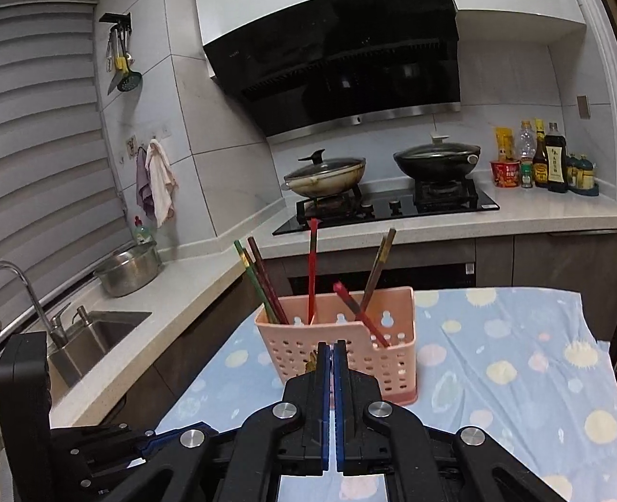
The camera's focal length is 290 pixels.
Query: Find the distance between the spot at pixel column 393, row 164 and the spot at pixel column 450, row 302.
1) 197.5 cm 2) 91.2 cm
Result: 2) 91.2 cm
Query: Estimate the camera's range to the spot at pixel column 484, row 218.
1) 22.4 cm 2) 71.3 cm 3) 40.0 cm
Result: 2) 71.3 cm
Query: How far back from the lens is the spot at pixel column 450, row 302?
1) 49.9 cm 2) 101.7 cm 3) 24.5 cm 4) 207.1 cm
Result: 1) 49.9 cm
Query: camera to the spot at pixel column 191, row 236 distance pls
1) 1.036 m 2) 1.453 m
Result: 1) 1.036 m
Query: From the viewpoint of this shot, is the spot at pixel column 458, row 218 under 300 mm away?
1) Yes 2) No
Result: 2) No
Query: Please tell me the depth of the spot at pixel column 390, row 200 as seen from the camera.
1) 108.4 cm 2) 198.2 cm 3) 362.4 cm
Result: 1) 108.4 cm
